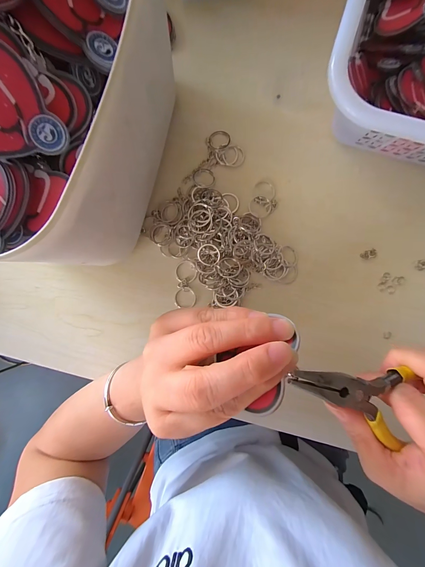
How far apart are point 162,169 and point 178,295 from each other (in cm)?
13.8

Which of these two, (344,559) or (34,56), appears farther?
(344,559)

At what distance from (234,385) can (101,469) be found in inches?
10.06

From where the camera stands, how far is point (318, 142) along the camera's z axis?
0.272m

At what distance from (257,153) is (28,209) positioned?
228mm

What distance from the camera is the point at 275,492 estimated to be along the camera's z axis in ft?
0.767

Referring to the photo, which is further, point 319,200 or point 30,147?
point 319,200

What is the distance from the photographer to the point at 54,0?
0.123 m

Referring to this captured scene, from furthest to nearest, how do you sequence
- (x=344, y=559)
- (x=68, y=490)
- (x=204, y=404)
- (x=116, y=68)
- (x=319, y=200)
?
(x=319, y=200) > (x=68, y=490) > (x=344, y=559) > (x=116, y=68) > (x=204, y=404)

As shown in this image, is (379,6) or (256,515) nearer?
(256,515)

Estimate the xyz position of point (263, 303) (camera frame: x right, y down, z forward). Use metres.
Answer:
(0.056, 0.022, 0.273)

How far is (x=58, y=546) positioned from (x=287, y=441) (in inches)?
12.20

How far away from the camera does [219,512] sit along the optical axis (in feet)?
0.690

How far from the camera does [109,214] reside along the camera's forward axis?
18.4cm

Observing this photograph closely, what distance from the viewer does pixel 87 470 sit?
0.253 m

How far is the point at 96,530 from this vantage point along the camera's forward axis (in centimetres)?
20.6

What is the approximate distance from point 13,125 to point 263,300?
0.235 metres

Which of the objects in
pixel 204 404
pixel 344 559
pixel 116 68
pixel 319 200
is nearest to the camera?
pixel 204 404

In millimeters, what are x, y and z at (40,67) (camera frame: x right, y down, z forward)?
(-86, -108, 126)

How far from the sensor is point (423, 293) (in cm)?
26.3

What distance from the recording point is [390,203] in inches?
10.31

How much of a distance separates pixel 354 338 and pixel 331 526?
0.531ft

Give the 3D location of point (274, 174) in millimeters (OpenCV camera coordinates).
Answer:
(68, -120, 277)
